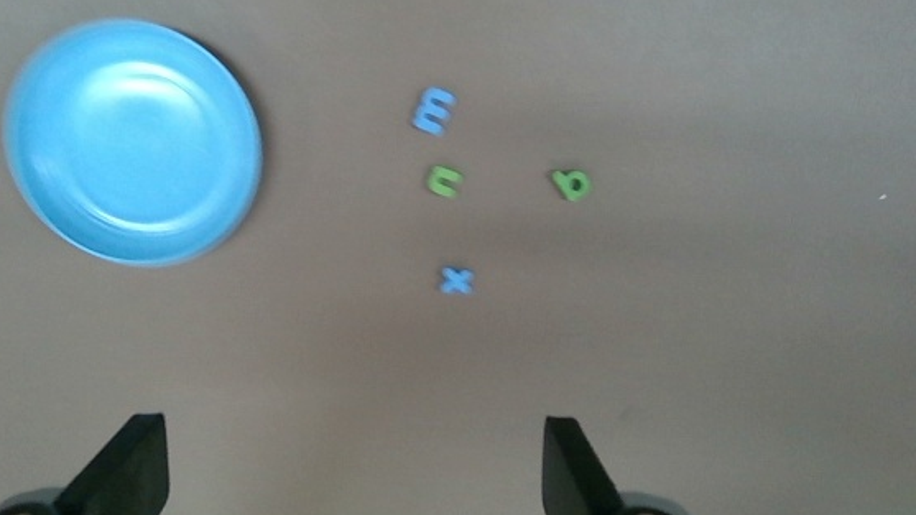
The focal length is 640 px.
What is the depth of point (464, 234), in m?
0.579
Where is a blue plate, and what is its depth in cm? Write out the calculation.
Position in the image: (132, 137)
Opposite edges: (12, 90), (254, 194)
Size in pixels = sqrt((254 - 12)**2 + (194 - 90)**2) = 263 px
Physical size ~ 20.4 cm
Distance from the camera = focal length * physical size / size in pixels = 640 * 20.4 / 263 = 49.6 cm
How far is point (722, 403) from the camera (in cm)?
64.1
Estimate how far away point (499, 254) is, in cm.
58.5
